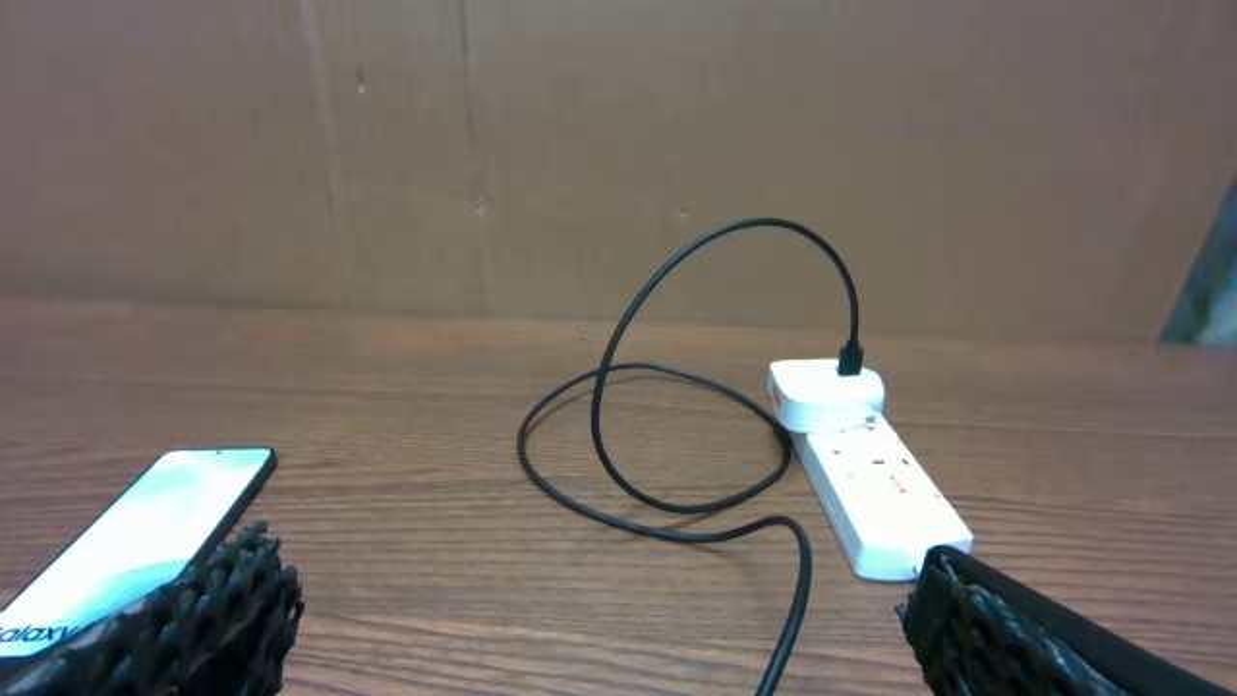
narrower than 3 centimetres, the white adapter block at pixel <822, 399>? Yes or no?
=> no
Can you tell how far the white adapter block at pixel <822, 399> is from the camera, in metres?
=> around 0.397 metres
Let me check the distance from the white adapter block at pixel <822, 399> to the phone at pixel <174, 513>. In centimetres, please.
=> around 39.3 centimetres
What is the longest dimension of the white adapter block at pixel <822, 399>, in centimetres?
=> around 7.1 centimetres
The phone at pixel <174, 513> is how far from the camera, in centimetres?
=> around 36.0 centimetres
